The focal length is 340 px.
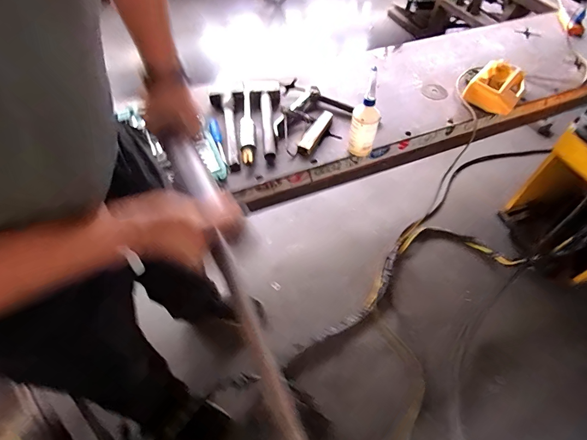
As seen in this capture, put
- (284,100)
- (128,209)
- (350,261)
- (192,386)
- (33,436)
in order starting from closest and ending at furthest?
(128,209) < (33,436) < (192,386) < (284,100) < (350,261)

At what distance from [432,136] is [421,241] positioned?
0.56m

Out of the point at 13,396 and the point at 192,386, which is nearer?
the point at 13,396

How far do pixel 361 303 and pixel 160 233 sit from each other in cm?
101.7

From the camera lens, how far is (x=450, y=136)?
3.719ft

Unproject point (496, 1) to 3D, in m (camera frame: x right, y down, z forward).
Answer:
(1.266, -1.360, 2.044)

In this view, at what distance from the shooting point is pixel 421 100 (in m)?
1.15

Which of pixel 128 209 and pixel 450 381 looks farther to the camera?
pixel 450 381

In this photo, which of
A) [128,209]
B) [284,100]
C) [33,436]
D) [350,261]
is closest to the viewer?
[128,209]

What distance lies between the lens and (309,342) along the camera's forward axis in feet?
3.93

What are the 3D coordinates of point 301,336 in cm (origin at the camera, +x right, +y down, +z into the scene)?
(3.0, 42.1, 121.6)

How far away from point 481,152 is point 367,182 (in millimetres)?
652

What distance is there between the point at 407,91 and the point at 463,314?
89.1cm

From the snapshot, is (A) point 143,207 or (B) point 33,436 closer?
(A) point 143,207

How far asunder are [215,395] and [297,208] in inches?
32.21

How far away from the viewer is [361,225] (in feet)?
4.93

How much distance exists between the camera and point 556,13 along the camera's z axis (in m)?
1.47

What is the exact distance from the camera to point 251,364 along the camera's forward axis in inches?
43.53

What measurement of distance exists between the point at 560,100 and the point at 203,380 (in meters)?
1.64

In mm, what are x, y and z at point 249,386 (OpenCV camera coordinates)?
(-137, 527, 1068)

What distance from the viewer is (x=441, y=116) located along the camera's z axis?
1084mm

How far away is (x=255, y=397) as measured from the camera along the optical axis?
3.469ft

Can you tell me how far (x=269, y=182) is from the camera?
971 mm
